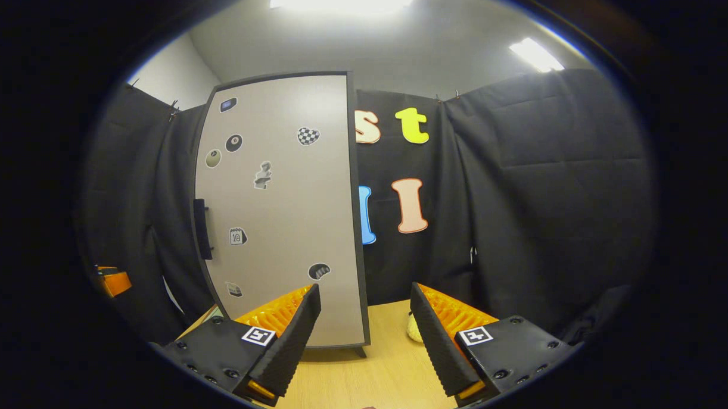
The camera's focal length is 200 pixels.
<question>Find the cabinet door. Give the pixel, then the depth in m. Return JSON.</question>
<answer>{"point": [275, 215], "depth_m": 0.353}</answer>
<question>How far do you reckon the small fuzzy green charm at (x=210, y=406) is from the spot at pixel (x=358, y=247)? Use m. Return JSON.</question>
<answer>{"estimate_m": null}</answer>
